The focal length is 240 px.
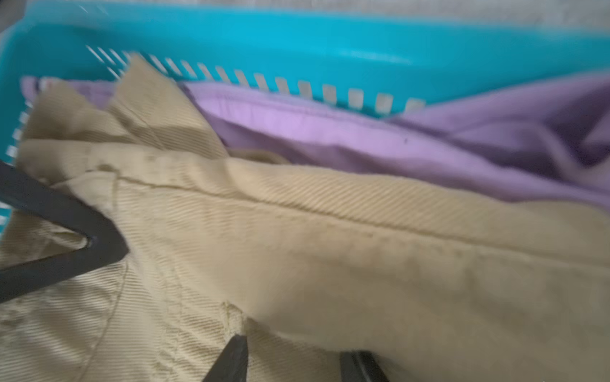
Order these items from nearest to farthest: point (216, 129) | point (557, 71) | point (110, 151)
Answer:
point (557, 71) → point (110, 151) → point (216, 129)

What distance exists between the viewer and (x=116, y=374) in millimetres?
111

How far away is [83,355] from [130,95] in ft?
0.414

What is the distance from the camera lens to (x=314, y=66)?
0.339 ft

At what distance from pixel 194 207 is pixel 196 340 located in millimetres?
61

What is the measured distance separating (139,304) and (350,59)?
147 mm

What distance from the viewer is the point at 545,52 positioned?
0.249 ft

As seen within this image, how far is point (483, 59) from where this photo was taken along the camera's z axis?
81 millimetres

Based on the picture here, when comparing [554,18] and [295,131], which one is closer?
[295,131]

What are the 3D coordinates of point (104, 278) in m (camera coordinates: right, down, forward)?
(-0.107, 0.043, 0.124)

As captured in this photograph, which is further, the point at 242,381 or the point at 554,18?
the point at 554,18

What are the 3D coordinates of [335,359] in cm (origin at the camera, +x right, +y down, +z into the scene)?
(1.3, 6.6, 10.0)

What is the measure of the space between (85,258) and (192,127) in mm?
74

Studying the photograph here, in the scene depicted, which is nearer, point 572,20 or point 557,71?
point 557,71

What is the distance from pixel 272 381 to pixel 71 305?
11.2 centimetres

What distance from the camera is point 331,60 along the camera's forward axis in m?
0.098

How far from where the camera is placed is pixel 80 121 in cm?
13.5

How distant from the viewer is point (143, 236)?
0.360 ft

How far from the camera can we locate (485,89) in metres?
0.088

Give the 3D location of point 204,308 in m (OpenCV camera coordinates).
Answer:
(-0.048, 0.053, 0.112)

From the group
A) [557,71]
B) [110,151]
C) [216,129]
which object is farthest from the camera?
[216,129]

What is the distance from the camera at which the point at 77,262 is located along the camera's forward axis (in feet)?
0.341

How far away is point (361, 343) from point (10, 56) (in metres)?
0.234
